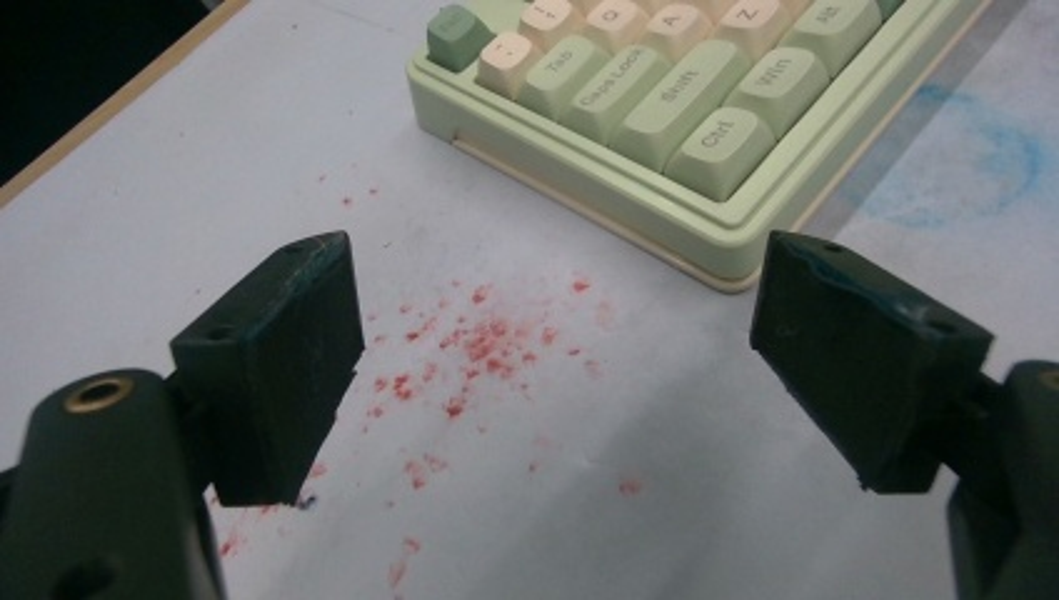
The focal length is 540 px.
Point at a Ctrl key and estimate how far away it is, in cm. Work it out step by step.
Location: (715, 161)
Edge pixels: (693, 186), (753, 116)
Apparent size = sqrt((753 - 693)^2 + (186 - 116)^2) = 92 px
Actual size: about 2.2 cm
Depth = focal length * actual size / apparent size = 540 * 2.2 / 92 = 12.9 cm
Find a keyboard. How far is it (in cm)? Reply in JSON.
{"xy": [685, 116], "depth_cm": 13.8}
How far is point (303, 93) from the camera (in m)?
0.270
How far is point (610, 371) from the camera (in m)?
0.142
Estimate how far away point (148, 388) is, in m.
0.069
